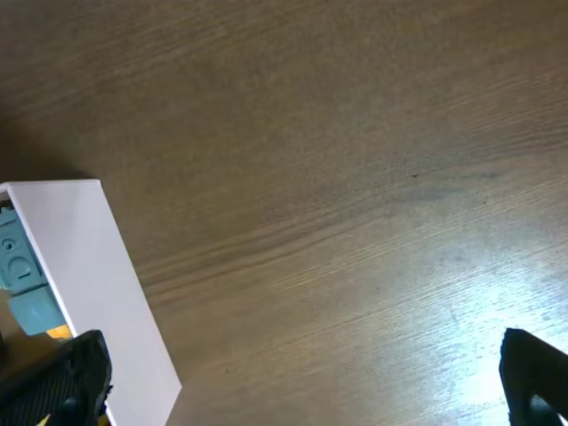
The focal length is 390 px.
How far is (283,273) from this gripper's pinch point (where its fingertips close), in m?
0.223

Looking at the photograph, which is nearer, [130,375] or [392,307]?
[130,375]

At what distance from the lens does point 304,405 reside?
1.082 ft

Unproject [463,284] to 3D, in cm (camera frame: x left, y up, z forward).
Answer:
(-15.3, -6.1, 32.1)

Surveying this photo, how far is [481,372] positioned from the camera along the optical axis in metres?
0.330

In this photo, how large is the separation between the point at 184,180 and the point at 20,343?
0.622ft

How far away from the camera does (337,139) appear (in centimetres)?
30.7

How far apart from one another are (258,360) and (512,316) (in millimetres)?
223

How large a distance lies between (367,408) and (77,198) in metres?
0.288

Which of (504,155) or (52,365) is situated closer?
(52,365)

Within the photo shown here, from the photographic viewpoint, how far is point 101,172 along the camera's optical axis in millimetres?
307

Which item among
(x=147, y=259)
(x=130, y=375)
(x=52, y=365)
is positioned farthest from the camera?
(x=147, y=259)

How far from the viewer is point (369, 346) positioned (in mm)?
325

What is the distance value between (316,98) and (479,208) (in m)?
0.163

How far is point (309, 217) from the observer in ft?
1.027

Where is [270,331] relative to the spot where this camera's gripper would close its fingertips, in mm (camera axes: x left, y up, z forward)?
(14, -65, 227)

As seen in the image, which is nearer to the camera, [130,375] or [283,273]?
[130,375]

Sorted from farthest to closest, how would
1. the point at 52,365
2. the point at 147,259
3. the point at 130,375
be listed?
1. the point at 147,259
2. the point at 130,375
3. the point at 52,365

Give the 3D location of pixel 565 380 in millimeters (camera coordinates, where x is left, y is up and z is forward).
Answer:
(-53, -32, 70)

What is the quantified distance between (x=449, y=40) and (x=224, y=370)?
328 mm

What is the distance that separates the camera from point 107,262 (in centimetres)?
27.9

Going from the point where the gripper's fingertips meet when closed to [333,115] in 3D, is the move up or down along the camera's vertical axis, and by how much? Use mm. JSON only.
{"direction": "up", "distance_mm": 112}

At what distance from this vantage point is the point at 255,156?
30.8cm

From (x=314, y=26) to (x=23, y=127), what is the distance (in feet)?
0.788

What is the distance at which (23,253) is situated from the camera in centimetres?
24.0

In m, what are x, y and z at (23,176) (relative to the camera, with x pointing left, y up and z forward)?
(0.205, 0.028, 0.306)

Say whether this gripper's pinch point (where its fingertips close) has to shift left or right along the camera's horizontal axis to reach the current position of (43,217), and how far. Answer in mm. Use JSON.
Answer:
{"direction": "left", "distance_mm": 141}
